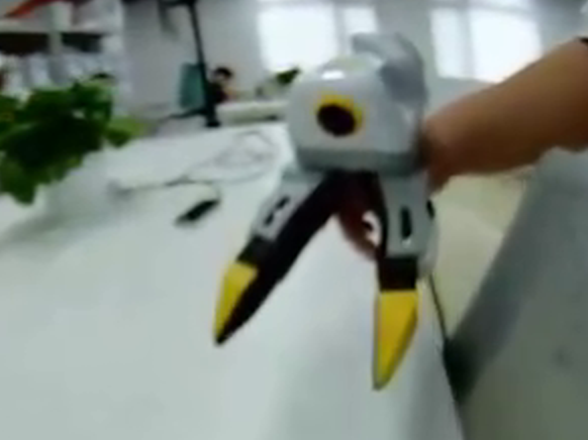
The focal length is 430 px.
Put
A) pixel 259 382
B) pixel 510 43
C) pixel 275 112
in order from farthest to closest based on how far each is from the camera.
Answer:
pixel 510 43, pixel 275 112, pixel 259 382

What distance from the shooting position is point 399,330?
0.207 meters

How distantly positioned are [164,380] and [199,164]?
0.889 m

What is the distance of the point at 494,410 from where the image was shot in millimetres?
269

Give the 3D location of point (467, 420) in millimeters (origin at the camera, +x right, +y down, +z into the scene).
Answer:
(143, 146, 292)

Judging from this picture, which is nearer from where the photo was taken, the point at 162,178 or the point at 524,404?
the point at 524,404

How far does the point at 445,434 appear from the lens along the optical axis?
9.89 inches

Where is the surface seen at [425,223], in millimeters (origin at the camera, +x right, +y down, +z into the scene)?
(75, -1, 240)

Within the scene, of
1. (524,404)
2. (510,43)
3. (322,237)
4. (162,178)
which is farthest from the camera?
(510,43)

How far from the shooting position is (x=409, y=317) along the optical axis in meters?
0.212

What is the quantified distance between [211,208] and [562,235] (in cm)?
59.0

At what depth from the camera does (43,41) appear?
302.3cm

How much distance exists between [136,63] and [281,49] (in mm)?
1825

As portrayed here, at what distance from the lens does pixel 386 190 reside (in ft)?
0.828

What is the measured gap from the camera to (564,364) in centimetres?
22.0

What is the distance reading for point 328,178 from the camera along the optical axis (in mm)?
272

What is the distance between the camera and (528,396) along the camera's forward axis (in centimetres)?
24.2

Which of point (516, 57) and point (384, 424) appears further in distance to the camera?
point (516, 57)

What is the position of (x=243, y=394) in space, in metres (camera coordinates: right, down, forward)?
(-0.036, 0.129, 0.298)

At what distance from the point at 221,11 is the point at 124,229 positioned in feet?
17.002

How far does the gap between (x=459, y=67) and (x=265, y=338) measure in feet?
17.785

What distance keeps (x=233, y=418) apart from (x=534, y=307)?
0.231 metres

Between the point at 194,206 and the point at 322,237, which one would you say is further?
the point at 194,206
